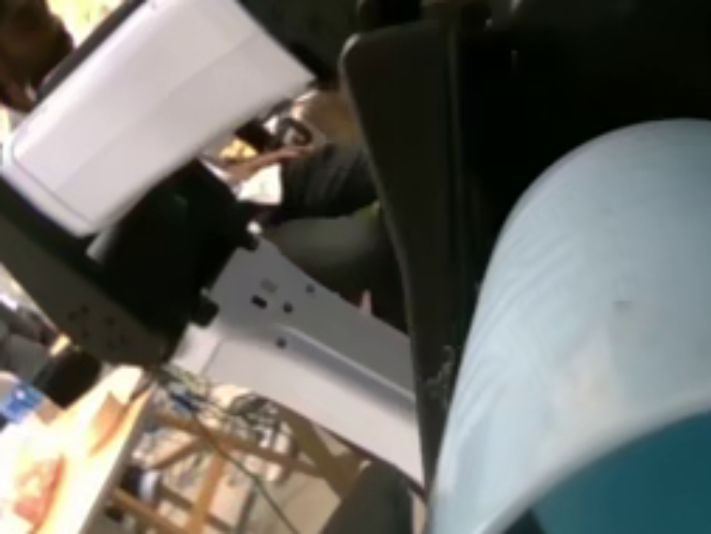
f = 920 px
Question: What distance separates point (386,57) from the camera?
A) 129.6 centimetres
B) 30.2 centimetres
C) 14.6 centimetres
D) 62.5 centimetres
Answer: C) 14.6 centimetres

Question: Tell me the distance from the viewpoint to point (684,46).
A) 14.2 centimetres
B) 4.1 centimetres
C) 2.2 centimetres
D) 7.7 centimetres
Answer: A) 14.2 centimetres

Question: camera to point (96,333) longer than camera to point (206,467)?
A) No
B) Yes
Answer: A) No

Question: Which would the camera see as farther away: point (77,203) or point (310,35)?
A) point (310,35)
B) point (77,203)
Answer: B) point (77,203)

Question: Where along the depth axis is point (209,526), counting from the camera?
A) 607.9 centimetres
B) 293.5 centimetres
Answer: B) 293.5 centimetres

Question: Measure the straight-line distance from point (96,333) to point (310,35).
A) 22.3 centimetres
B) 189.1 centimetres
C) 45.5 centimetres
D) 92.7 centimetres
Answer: A) 22.3 centimetres

